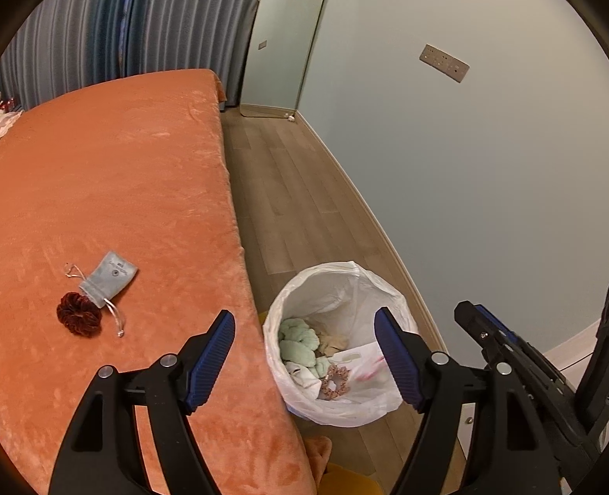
Q: distance camera the orange plush bed at <107, 181>
(1) 66.5 inches (2) 15.5 inches (3) 40.9 inches (4) 25.1 inches
A: (2)
Q: whats closer to the camera the spot at <451, 173> or the spot at <198, 150>
(1) the spot at <451, 173> (2) the spot at <198, 150>
A: (2)
Q: what's the real distance the spot at <290, 208> to the orange plush bed at <107, 181>
(1) 17.9 inches (2) 35.2 inches
A: (2)
Q: How far away does the spot at <242, 106> sit from the point where this was shot?
(1) 38.0 inches (2) 66.4 inches
A: (2)
